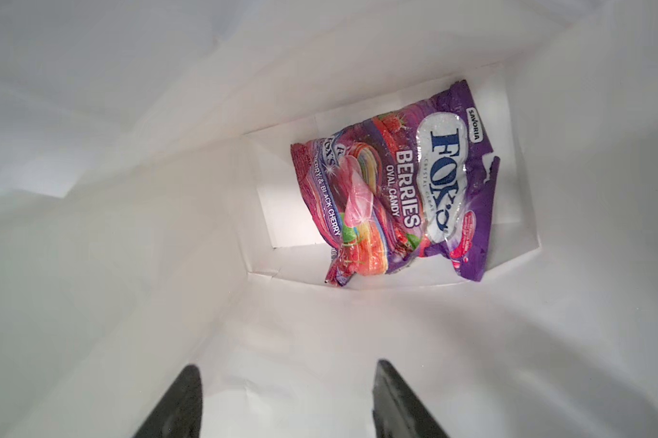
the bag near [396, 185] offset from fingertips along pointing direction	17.4cm
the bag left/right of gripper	right
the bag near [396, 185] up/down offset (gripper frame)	2.4cm down
